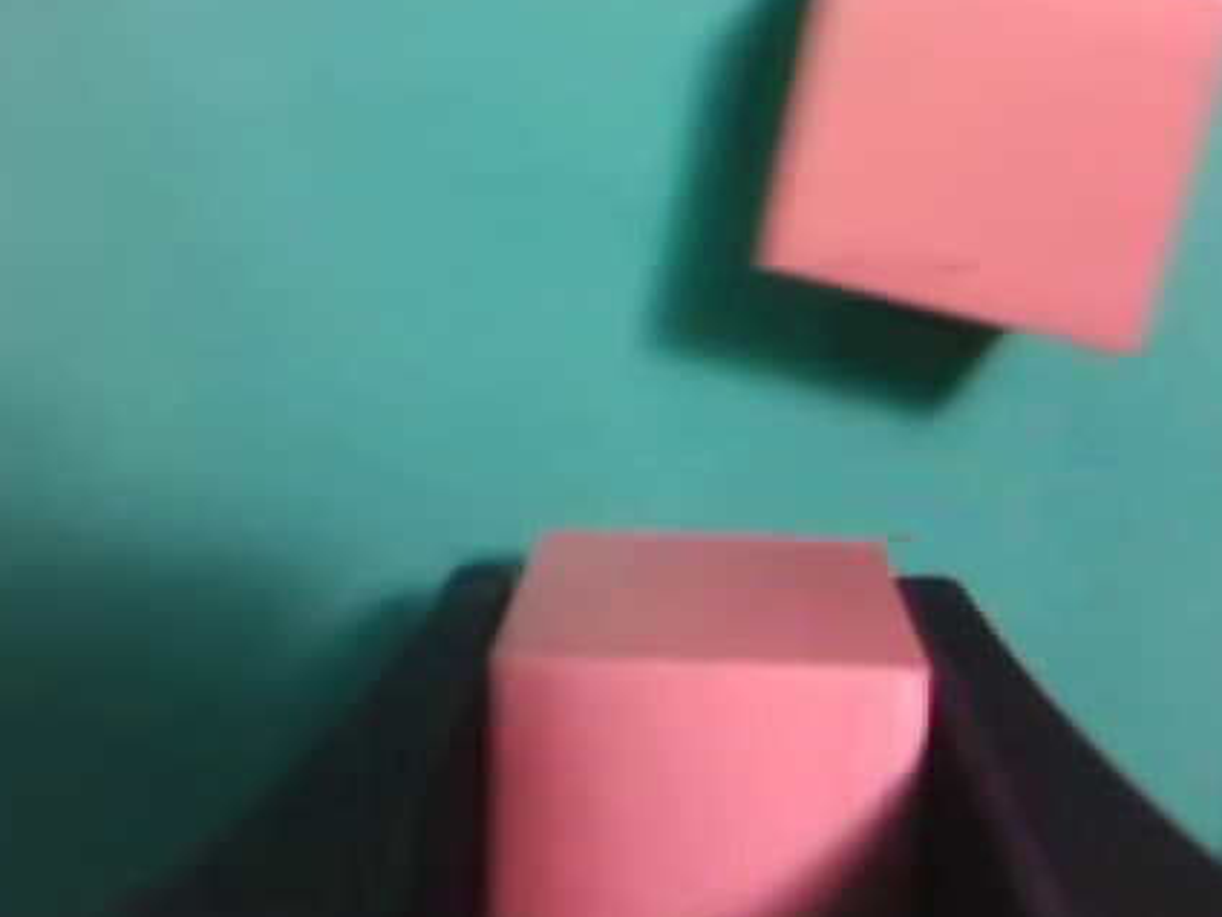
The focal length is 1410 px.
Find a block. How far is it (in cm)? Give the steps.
Position in the image: (1007, 87)
Endpoints: (797, 75), (1192, 174)
Apparent span = √((1192 - 797)² + (174 - 75)²) = 407 px
Real span ≈ 3.4 cm
Distance from the camera = focal length · real span / apparent span = 1410 · 3.4 / 407 = 11.8 cm
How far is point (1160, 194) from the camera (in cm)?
12.1
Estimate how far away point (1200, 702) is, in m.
0.161
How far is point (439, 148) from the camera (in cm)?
14.7
